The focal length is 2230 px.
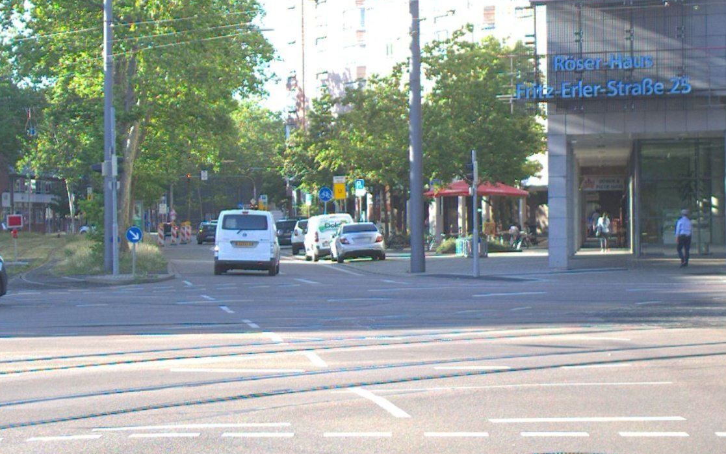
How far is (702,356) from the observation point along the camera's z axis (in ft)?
82.3

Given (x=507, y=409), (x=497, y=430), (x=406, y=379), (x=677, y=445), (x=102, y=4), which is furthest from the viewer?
(x=102, y=4)

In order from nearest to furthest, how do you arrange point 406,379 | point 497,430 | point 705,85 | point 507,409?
point 497,430 → point 507,409 → point 406,379 → point 705,85

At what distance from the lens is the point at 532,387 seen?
2018 centimetres

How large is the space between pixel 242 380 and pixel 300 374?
3.41ft

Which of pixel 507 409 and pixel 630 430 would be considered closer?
pixel 630 430

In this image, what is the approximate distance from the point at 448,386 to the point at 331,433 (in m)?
4.55

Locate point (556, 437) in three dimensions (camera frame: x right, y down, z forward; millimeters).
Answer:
(1386, 1492, 15941)

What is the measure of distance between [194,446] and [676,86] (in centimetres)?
4811

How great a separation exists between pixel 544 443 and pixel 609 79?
163ft

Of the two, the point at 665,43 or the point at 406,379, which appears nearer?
the point at 406,379

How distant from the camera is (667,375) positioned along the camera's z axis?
2161cm

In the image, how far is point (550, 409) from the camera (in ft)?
59.4

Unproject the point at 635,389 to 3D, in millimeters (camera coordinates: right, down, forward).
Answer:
(2438, 1438, 19932)

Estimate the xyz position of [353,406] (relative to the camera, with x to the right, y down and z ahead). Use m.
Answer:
(-0.08, 1.49, 18.57)

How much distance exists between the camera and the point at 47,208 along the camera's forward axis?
79350 mm

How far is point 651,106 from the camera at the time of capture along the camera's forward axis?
62870mm

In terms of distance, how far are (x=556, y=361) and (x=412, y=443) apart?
9.06m

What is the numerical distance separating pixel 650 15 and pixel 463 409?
46293mm

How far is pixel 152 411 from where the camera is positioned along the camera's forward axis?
18505 millimetres

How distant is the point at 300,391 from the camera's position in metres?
20.5

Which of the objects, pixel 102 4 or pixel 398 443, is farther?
pixel 102 4

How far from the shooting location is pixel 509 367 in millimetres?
23532
